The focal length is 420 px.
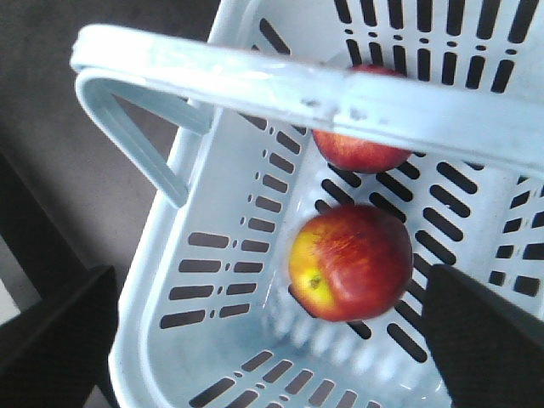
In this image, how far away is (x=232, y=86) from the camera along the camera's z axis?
111 millimetres

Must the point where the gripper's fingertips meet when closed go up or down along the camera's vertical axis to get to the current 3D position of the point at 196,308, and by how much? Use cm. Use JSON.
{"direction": "down", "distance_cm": 4.2}

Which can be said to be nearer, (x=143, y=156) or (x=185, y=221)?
(x=143, y=156)

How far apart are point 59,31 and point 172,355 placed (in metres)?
0.419

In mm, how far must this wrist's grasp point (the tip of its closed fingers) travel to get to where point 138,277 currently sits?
126

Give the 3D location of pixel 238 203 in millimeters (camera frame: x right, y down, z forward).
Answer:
(-21, 7, 270)

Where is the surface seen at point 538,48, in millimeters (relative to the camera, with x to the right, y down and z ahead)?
(155, -84, 247)

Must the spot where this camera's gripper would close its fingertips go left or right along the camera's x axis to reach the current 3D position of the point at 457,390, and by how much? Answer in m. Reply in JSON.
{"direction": "right", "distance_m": 0.045}

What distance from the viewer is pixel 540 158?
9.3 centimetres

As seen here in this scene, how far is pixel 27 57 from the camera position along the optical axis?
494 millimetres

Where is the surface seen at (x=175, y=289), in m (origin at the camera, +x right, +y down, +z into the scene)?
(-0.055, 0.056, 0.243)

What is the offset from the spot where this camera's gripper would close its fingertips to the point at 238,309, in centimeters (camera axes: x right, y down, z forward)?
(-2.4, 5.6, 19.0)

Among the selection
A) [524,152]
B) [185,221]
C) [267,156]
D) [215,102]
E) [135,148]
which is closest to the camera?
[524,152]

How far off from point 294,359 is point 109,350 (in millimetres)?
219

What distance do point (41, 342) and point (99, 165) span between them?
0.382m

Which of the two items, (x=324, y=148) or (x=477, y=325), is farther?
(x=324, y=148)

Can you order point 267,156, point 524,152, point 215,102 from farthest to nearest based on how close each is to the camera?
point 267,156
point 215,102
point 524,152

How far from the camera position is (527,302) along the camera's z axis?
209 mm

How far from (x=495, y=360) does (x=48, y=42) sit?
0.541 m

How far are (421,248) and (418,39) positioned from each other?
14.4 cm

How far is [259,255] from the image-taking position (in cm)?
32.2

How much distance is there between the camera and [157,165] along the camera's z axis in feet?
0.638

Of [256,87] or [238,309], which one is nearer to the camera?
[256,87]

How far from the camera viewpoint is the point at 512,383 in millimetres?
82

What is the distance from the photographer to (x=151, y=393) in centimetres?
22.0

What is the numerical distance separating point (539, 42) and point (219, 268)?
0.233 m

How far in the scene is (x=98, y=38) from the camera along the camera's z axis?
0.128m
